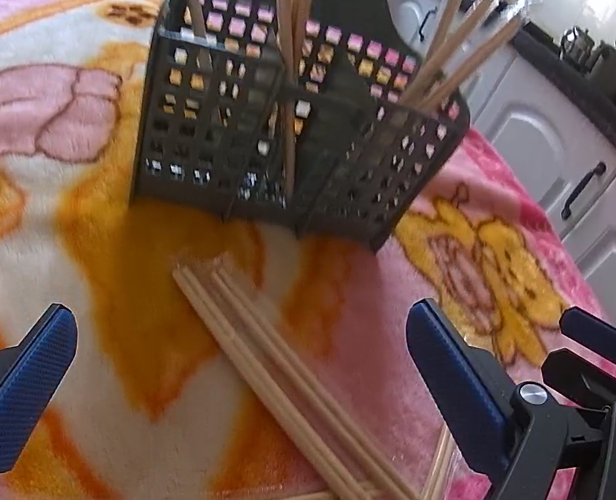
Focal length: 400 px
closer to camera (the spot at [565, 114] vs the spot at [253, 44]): the spot at [253, 44]
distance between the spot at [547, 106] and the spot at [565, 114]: 52 millimeters
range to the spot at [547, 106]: 684 millimeters
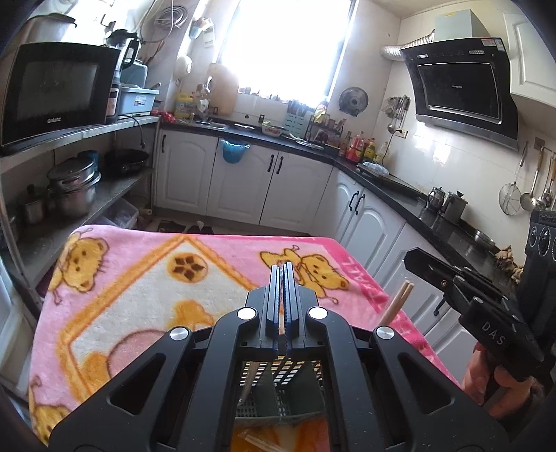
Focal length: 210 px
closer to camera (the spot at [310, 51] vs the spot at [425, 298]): the spot at [425, 298]
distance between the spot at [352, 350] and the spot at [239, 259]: 460 millimeters
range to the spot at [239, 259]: 500 millimeters
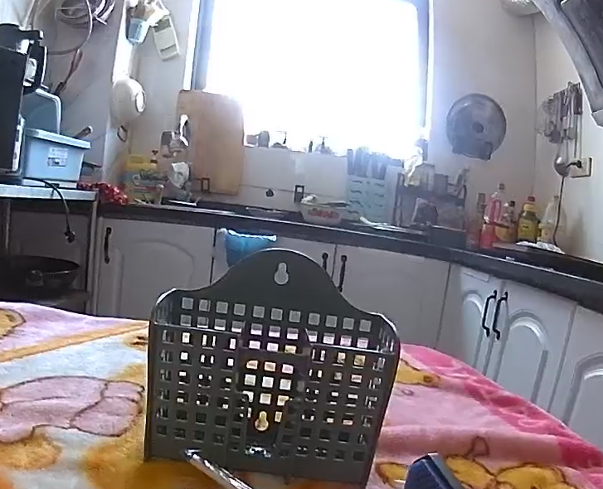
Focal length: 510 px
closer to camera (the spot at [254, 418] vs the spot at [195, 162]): the spot at [254, 418]
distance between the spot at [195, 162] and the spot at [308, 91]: 645 millimeters
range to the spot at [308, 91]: 2382 millimeters
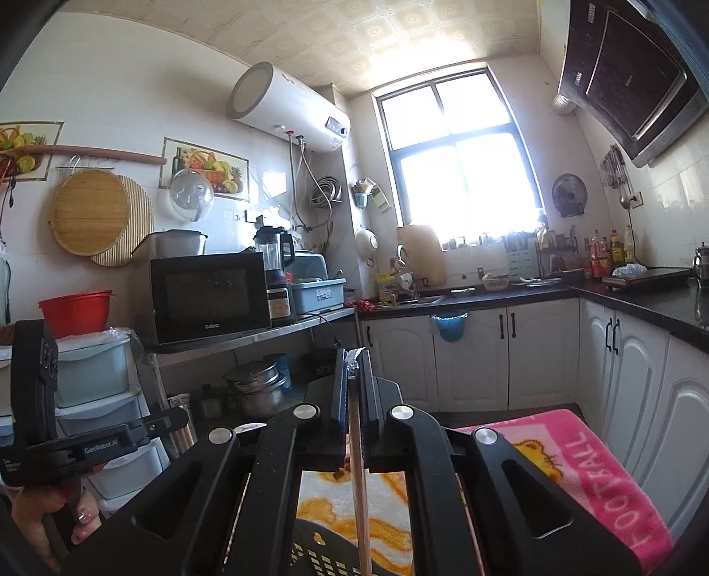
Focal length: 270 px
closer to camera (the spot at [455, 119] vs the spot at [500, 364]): the spot at [500, 364]
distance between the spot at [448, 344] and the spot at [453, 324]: 160 millimeters
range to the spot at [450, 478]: 48 millimeters
